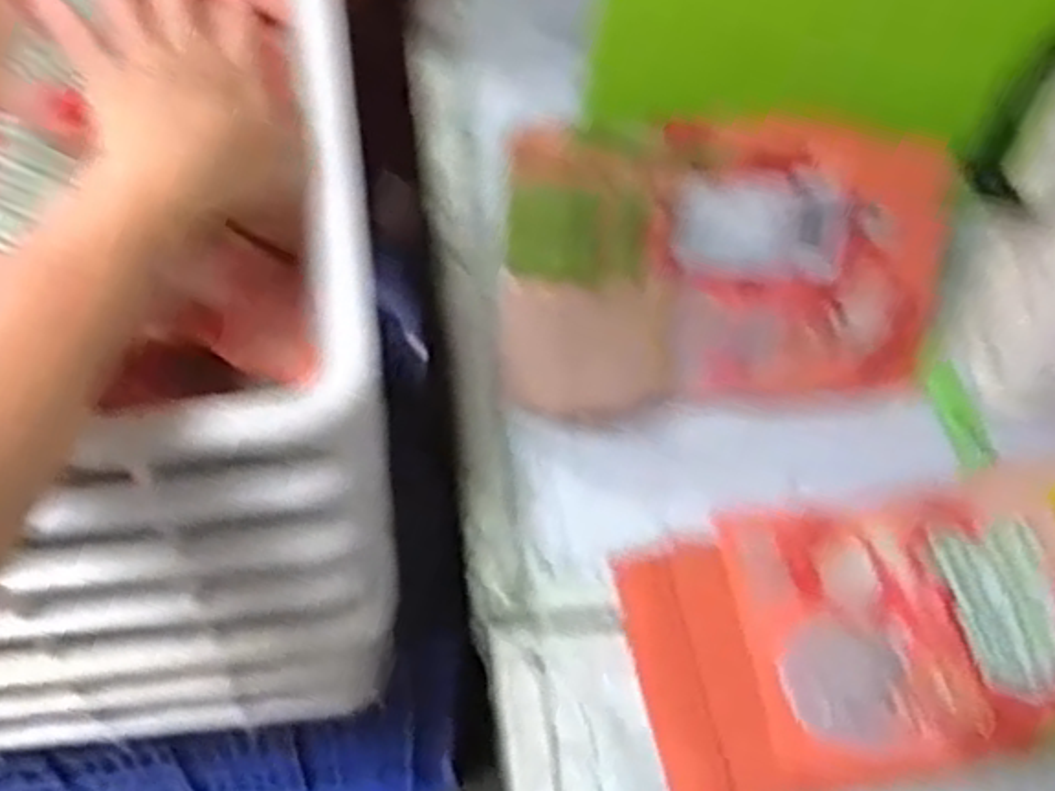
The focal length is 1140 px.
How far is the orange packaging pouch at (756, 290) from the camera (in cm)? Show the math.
Opposite edges: (502, 274), (948, 254)
Actual span ≈ 27.6 cm
Apparent span = √((948 − 502)² + (274 − 254)²) = 446 px
Depth = focal length × actual span ÷ apparent span = 1140 × 27.6 ÷ 446 = 70.5 cm
